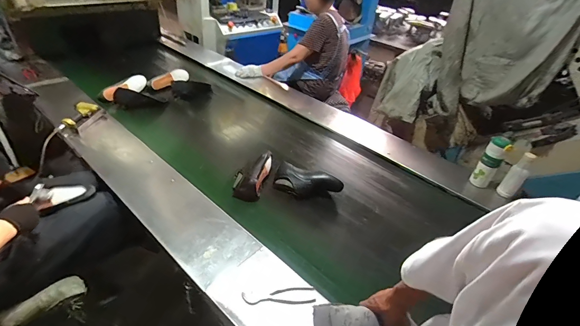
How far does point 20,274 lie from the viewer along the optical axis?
955 mm

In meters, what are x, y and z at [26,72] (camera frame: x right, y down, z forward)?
(-1.457, -0.503, 1.725)

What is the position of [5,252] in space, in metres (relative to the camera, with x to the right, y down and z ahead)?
(-0.842, 0.264, 0.922)

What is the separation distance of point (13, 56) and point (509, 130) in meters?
2.714

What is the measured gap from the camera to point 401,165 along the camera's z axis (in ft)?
4.748

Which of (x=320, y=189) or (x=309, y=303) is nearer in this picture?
(x=309, y=303)

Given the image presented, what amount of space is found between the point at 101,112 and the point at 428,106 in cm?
173.3

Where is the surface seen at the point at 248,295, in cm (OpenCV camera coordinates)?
(-11.3, 36.1, 85.2)

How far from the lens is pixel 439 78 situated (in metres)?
1.729

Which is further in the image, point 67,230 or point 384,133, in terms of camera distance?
point 384,133

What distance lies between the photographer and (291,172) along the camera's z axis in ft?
4.040

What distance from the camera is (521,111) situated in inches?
61.06

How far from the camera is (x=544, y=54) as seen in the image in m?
1.429

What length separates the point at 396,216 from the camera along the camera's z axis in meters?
1.157

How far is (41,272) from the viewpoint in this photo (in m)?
1.010

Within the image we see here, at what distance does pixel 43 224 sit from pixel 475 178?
5.370 feet

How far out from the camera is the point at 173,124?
5.674ft

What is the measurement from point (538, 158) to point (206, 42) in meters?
2.273

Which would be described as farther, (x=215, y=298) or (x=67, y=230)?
(x=67, y=230)

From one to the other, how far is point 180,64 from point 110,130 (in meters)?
0.805

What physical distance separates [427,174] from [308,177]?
0.578m

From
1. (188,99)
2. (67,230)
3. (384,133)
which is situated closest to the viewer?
(67,230)

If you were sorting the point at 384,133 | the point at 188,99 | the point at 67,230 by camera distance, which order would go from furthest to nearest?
the point at 188,99, the point at 384,133, the point at 67,230
